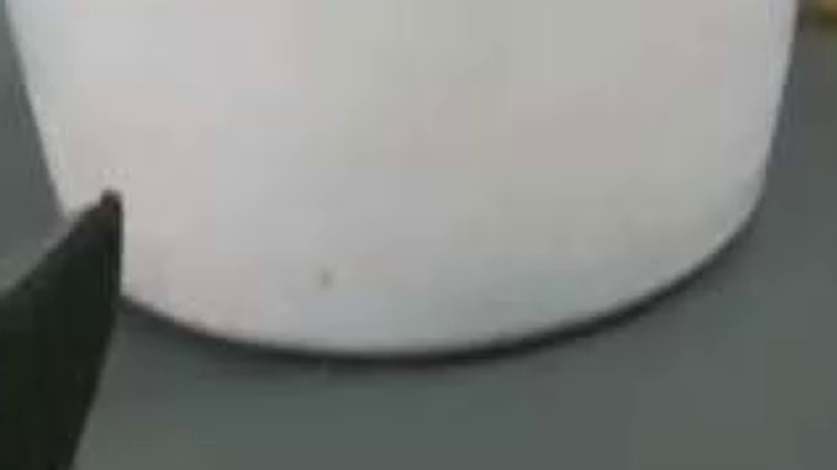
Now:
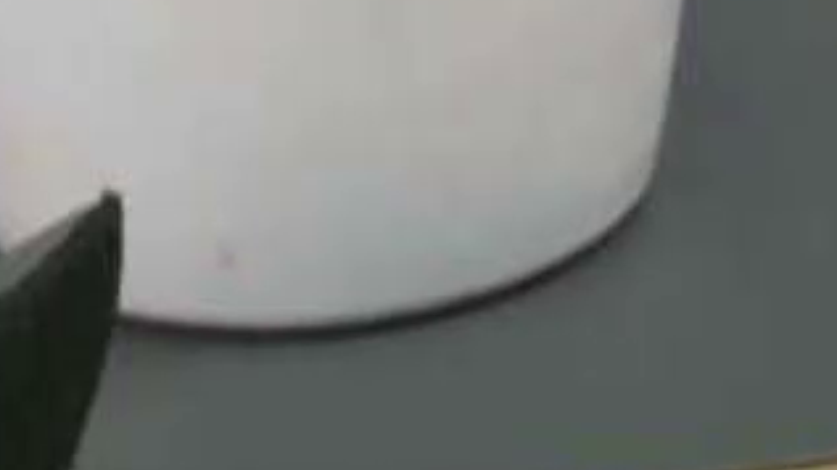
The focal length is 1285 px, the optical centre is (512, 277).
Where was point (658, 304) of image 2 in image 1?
[771, 333]
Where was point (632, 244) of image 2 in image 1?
[740, 264]
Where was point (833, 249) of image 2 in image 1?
out of view
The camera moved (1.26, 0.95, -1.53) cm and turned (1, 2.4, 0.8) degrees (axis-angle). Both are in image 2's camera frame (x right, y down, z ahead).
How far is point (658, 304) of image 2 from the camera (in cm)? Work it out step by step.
In image 1: (771, 333)
Lens distortion: small, but non-square pixels can throw off triangulation
Depth ≈ 32.5 cm
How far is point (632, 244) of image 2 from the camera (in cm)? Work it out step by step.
In image 1: (740, 264)
Lens distortion: small
Without the rotation = (740, 264) rotated by (-1, -2.4, -0.8) degrees = (685, 284)
Shift in x = 685 - 632 = 53 px
Pixels from centre = 685 - 512 = 173 px
Depth = (focal length · move right - pixels from centre · move ahead) / shift = (1285 · 1.26 - 173 · (-1.53)) / 53 = (1619.1 - (-264.69)) / 53 = 1883.79 / 53 = 35.5 cm
